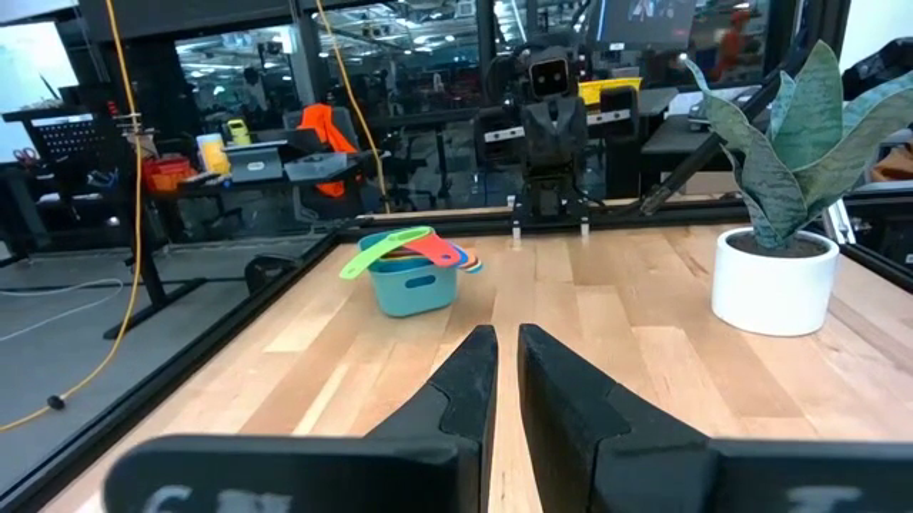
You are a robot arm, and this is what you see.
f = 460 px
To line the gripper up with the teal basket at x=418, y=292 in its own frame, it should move 2.3 inches left and 5.9 inches down.
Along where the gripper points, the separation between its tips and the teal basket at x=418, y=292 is 14.5 inches.
